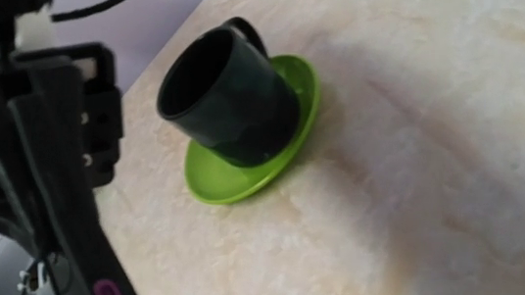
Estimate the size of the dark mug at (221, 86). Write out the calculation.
Real size ≈ 11.6 cm
Opposite edges: (185, 50), (283, 148)
Size in the image = √((283 - 185)² + (148 - 50)²) = 139 px
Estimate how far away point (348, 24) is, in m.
0.420
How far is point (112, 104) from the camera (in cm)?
23.7
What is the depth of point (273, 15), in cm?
52.8
